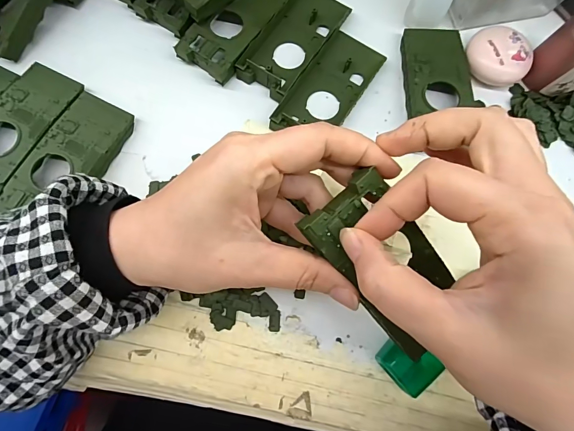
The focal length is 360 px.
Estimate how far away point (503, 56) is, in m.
0.273
